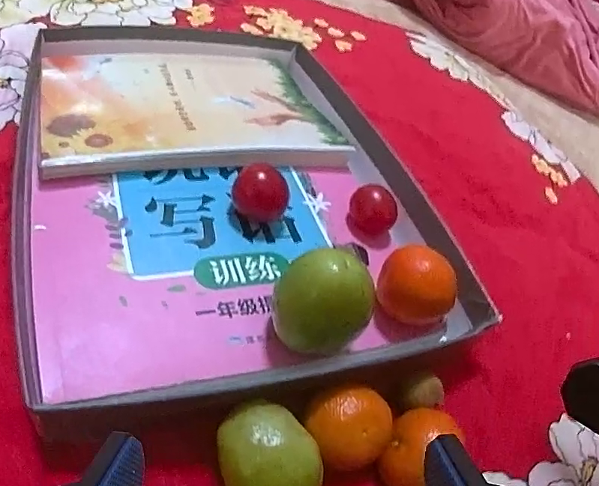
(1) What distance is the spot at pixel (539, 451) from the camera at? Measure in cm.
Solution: That's 21.3 cm.
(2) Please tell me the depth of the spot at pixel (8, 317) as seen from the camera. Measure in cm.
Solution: Around 17.2 cm.
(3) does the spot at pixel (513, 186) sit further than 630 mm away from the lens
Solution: No
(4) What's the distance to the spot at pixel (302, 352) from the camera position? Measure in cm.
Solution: 20.4 cm, roughly.
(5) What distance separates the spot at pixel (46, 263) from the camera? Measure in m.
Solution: Roughly 0.192 m.
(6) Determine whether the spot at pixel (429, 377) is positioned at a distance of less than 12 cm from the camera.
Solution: No
